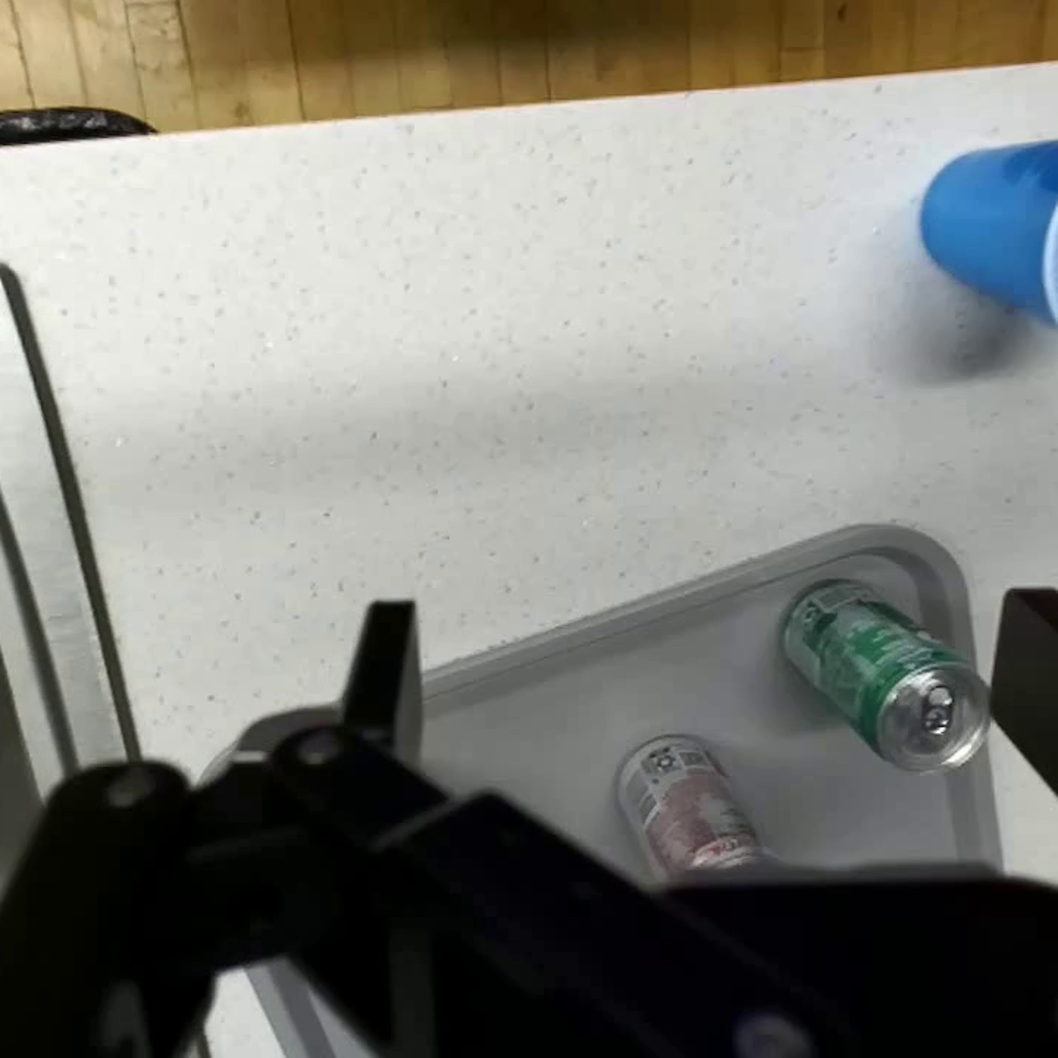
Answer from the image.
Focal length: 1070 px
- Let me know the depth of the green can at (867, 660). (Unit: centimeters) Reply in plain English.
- The green can at (867, 660) has a depth from the camera of 47.7cm.
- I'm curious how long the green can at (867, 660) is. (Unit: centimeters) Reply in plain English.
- The longest side of the green can at (867, 660) is approximately 10.9cm.
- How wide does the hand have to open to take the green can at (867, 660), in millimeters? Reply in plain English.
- Edge to edge, the green can at (867, 660) spans 53mm.
